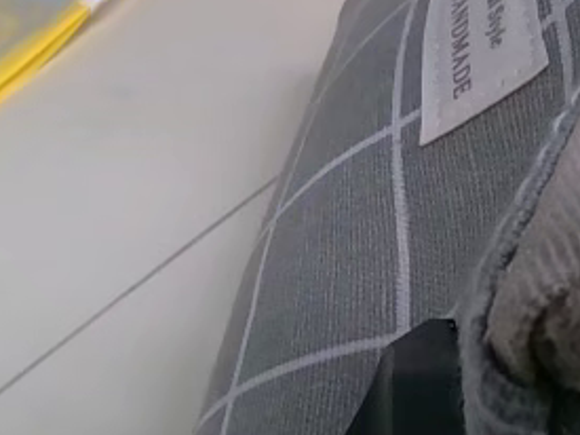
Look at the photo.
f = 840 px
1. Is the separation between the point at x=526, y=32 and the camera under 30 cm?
yes
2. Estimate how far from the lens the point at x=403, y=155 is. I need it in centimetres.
approx. 13.9 cm
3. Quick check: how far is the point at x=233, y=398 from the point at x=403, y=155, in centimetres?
approx. 4.9 cm
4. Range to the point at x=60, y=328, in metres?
approx. 0.220 m
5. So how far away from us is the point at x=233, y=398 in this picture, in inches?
approx. 5.5 in
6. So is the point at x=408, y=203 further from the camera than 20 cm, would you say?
no
